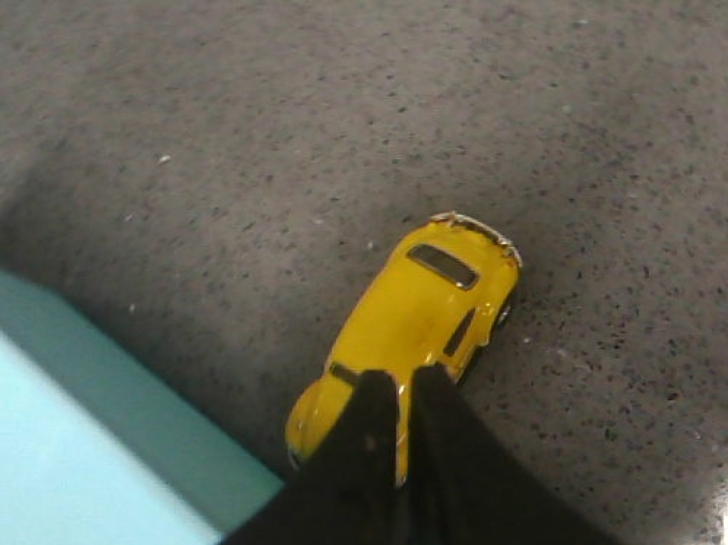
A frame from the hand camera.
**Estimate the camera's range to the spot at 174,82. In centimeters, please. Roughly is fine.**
The depth is 36 cm.

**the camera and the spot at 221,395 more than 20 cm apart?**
Yep.

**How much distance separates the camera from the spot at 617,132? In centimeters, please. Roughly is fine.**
Close to 28 cm.

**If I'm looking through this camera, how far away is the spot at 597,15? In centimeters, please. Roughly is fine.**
Depth: 30 cm.

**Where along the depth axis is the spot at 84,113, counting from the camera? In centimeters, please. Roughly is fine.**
That's 37 cm.

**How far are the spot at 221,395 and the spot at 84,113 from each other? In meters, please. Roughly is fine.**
Just about 0.17 m.

